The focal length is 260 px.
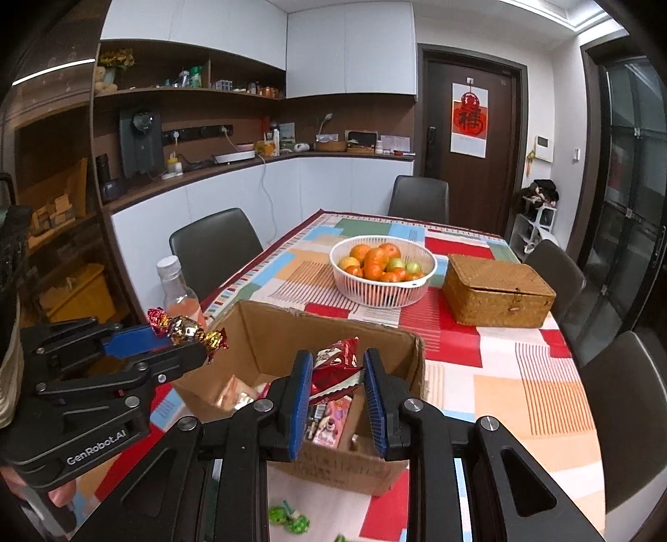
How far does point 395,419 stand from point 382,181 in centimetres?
195.4

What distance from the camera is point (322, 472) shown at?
20.0 cm

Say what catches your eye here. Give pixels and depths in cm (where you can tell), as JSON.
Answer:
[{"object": "pink drink bottle", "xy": [177, 288], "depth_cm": 34.4}, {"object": "foil-wrapped candy", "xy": [186, 329], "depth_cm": 14.7}, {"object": "red snack packet", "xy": [334, 367], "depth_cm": 11.9}, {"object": "white fruit basket", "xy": [384, 267]}, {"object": "wicker box", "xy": [496, 290], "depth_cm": 44.7}, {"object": "open cardboard box", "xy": [400, 346], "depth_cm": 27.7}]

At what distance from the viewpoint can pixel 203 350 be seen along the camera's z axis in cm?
14.2

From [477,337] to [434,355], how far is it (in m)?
0.112

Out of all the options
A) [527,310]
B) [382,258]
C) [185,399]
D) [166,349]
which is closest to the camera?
[166,349]

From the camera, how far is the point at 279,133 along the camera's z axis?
6.824ft

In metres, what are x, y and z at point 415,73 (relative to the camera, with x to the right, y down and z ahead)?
(0.549, -1.505, 1.276)

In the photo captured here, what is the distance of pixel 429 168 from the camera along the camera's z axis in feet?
6.747

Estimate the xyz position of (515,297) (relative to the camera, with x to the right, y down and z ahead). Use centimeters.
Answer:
(36.7, 2.0, 44.1)

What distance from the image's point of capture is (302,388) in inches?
3.54

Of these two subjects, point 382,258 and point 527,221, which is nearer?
point 382,258

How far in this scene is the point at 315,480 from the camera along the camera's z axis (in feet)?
0.774

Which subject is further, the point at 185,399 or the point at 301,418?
the point at 185,399

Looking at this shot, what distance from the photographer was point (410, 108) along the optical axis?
5.478 feet

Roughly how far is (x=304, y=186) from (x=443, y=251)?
4.973ft

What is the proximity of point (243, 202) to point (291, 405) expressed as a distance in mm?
1489

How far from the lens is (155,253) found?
85.9 cm
